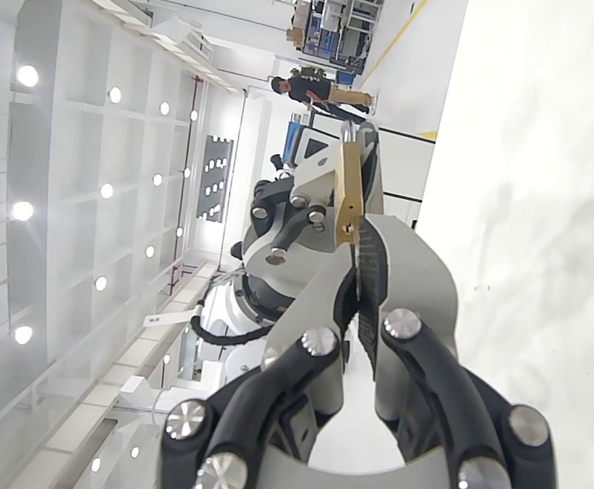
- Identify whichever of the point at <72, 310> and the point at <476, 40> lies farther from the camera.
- the point at <72, 310>
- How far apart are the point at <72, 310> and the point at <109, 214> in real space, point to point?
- roughly 4.5ft
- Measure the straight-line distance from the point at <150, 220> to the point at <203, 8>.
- roughly 10.9ft
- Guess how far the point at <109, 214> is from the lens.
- roughly 17.2ft
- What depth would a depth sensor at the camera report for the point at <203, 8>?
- roughly 16.6ft
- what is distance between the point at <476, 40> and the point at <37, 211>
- roughly 15.7ft
